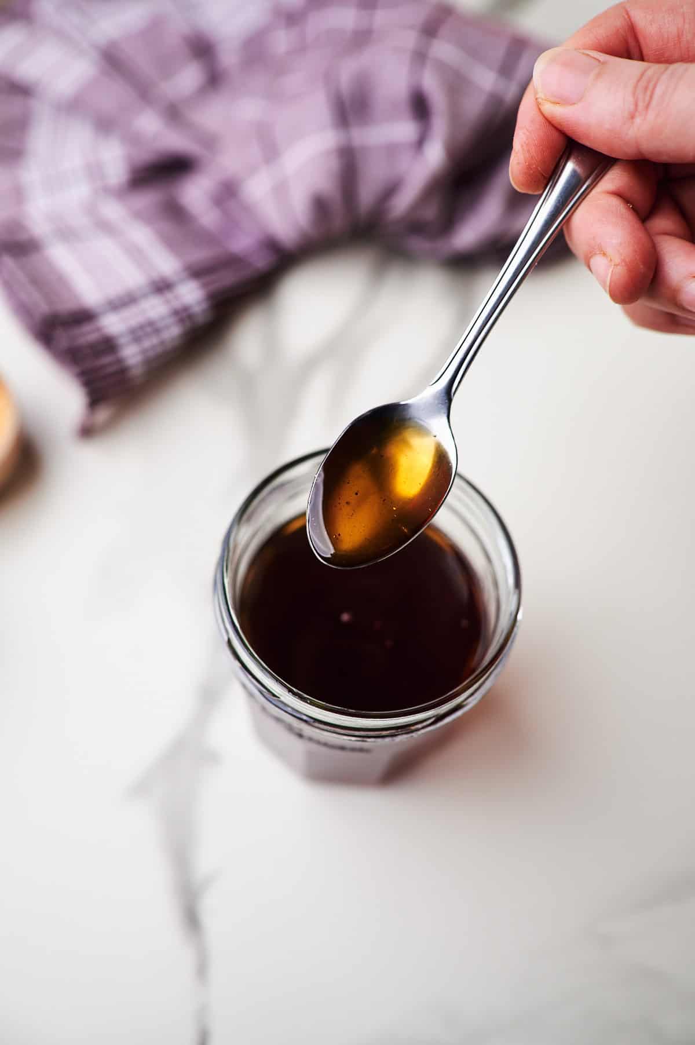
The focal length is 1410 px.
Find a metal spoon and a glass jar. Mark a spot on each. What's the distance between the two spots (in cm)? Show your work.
Metal spoon: pixel (422, 421), depth ≈ 31.8 cm
Glass jar: pixel (343, 726), depth ≈ 30.3 cm
Offset across the image ≈ 6.9 cm
Depth offset = 31.8 - 30.3 = 1.5 cm
Total distance = sqrt(offset across the image^2 + depth offset^2) = sqrt(6.9^2 + 1.5^2) = 7.1 cm
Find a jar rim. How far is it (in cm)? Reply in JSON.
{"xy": [341, 714], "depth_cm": 29.9}
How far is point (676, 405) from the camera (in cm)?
40.5
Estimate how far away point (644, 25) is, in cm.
35.2
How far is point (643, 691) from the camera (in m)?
0.368
